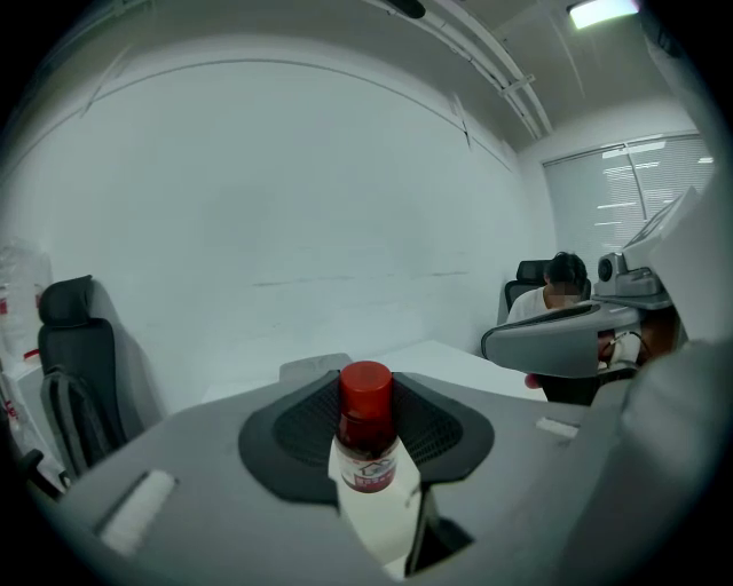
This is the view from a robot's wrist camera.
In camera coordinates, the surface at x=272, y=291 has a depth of 0.503 m.
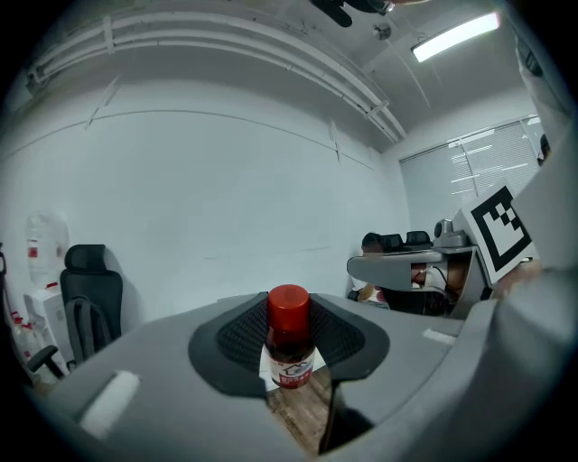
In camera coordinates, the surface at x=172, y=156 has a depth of 0.656 m.
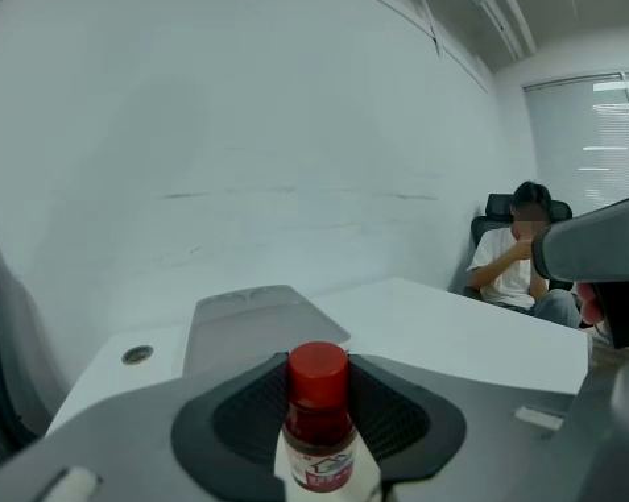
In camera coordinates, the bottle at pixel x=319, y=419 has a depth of 0.079 m.
